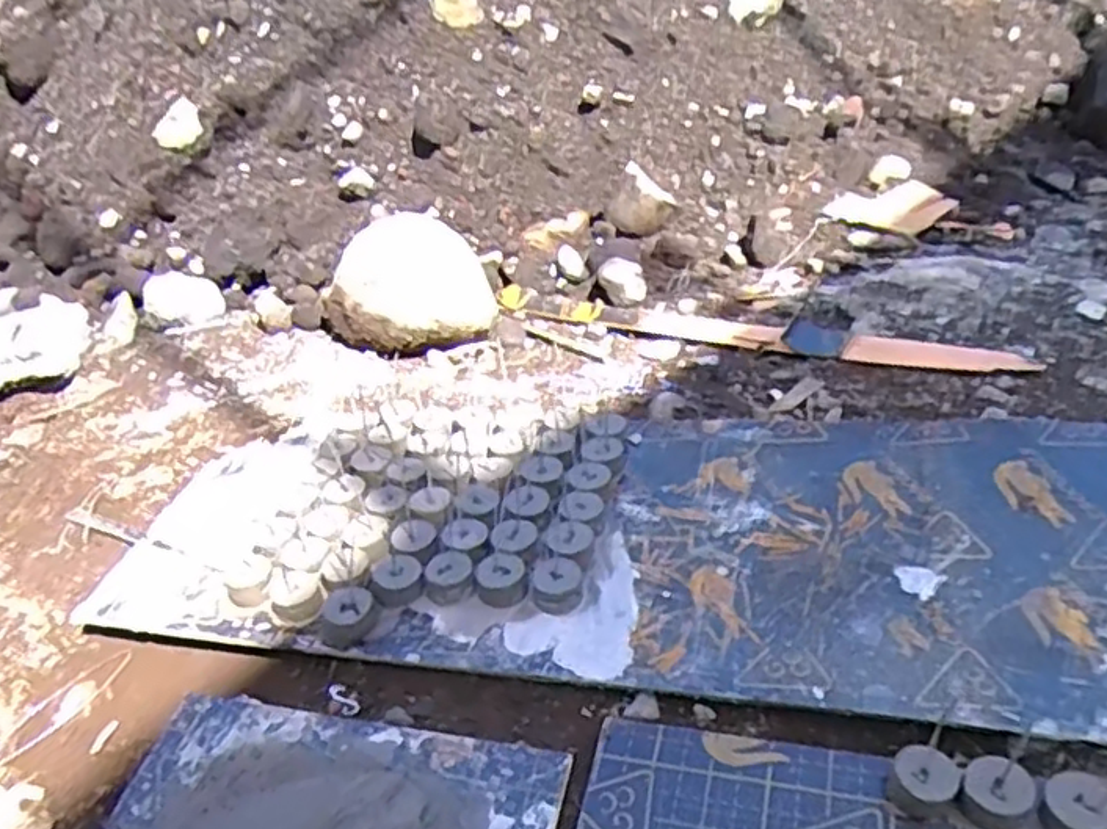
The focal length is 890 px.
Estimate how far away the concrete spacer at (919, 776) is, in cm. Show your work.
Opposite edges: (886, 781), (961, 781)
Actual span ≈ 6.4 cm
Apparent span = 961 - 886 = 75 px
Distance from the camera = focal length · actual span / apparent span = 890 · 6.4 / 75 = 75.9 cm
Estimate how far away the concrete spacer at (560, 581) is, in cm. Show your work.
Opposite edges: (557, 556), (557, 615)
Actual span ≈ 6.4 cm
Apparent span = 615 - 556 = 59 px
Distance from the camera = focal length · actual span / apparent span = 890 · 6.4 / 59 = 96.5 cm
